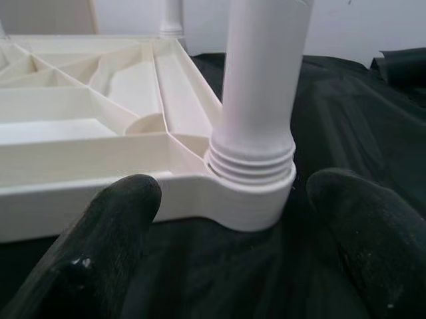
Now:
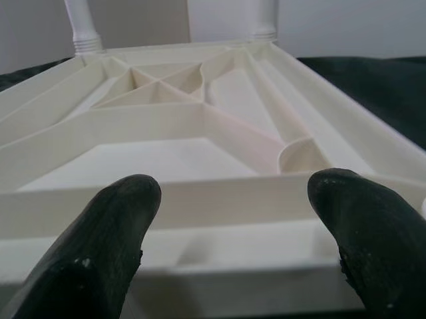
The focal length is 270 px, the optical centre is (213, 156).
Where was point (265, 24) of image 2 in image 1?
[172, 23]
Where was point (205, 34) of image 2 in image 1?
[116, 28]
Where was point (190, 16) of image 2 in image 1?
[99, 9]
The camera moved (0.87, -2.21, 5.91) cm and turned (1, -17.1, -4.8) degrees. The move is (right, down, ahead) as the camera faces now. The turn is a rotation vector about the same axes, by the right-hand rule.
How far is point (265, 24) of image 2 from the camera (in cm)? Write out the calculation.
In image 1: (172, 23)
Lens distortion: small
Corrected for the turn = (172, 23) rotated by (-1, 17.1, 4.8) degrees = (264, 29)
Shift in y = 29 - 24 = 5 px, too small to triangulate
Depth by eye ≈ 41.9 cm
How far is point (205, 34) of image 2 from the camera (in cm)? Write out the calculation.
In image 1: (116, 28)
Lens distortion: small
Corrected for the turn = (116, 28) rotated by (-1, 17.1, 4.8) degrees = (211, 36)
Shift in x = 211 - 205 = 6 px, too small to triangulate
Depth by eye ≈ 48.1 cm
